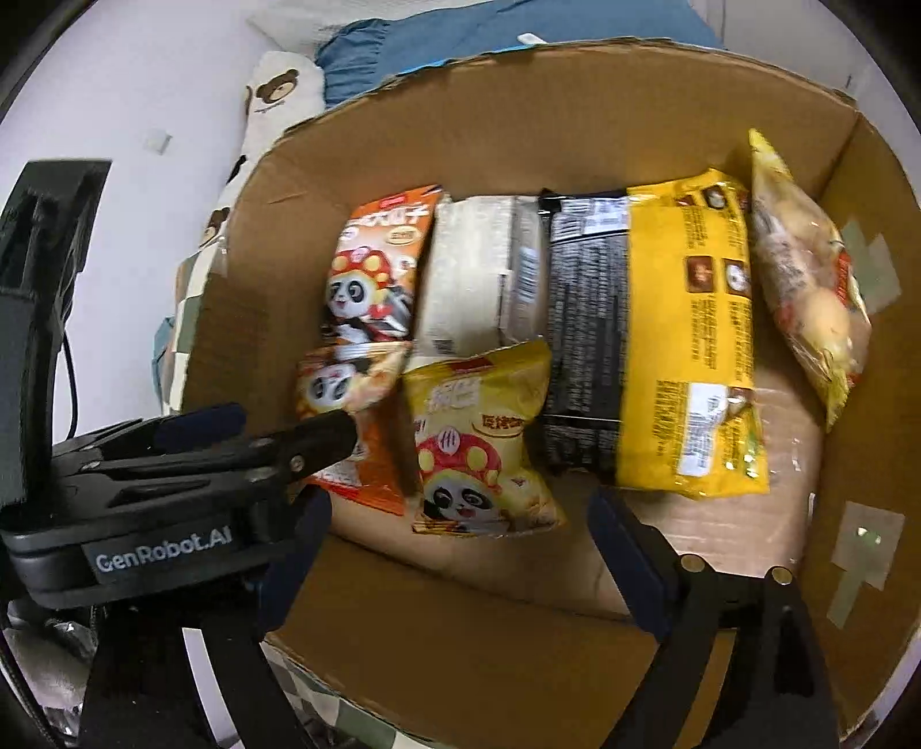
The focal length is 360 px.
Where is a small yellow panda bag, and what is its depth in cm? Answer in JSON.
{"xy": [478, 438], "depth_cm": 14.5}
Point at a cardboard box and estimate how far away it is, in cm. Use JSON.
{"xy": [518, 116], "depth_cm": 13.0}
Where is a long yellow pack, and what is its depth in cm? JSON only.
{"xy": [691, 346], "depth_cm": 11.5}
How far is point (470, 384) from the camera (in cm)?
15.5
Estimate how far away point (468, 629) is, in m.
0.136
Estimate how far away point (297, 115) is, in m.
0.757
